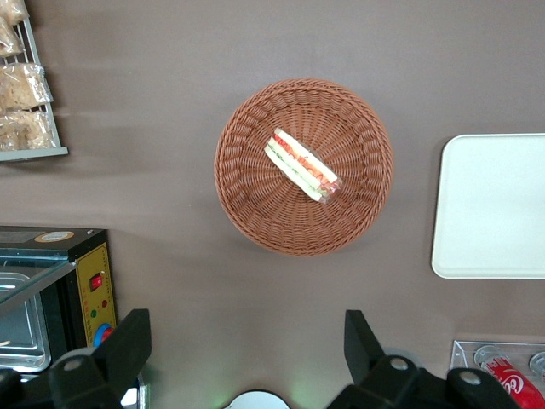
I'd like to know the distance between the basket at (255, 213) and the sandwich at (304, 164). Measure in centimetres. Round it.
15 cm
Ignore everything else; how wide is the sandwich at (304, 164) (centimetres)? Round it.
5 cm
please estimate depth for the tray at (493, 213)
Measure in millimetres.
593 mm
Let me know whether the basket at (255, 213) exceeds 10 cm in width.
Yes
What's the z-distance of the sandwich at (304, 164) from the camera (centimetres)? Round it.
50 cm
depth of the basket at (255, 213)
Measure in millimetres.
605 mm
